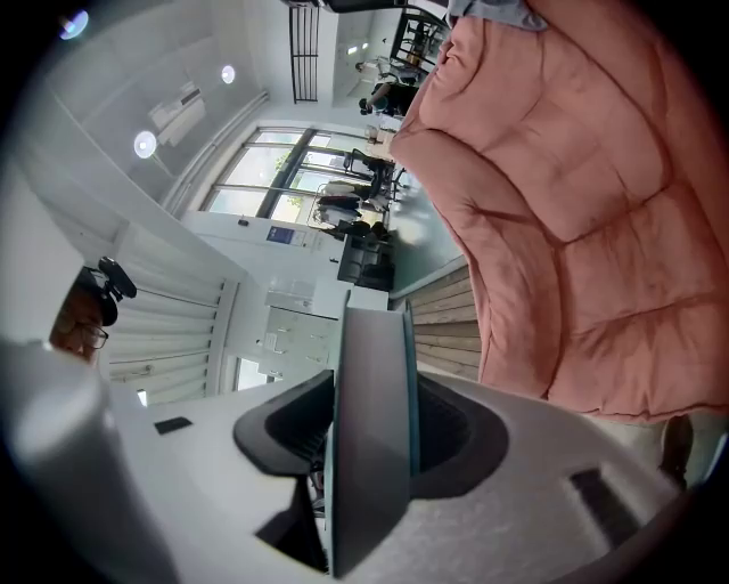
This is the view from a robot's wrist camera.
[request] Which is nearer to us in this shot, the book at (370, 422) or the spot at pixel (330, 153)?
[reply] book at (370, 422)
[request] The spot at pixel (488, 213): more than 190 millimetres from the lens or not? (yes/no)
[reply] yes
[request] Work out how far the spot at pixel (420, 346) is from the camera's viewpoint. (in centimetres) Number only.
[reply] 154.7
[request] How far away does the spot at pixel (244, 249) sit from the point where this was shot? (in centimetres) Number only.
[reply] 275.9
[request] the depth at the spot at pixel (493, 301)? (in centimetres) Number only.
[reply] 34.0
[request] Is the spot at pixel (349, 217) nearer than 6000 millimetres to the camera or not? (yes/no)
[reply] yes
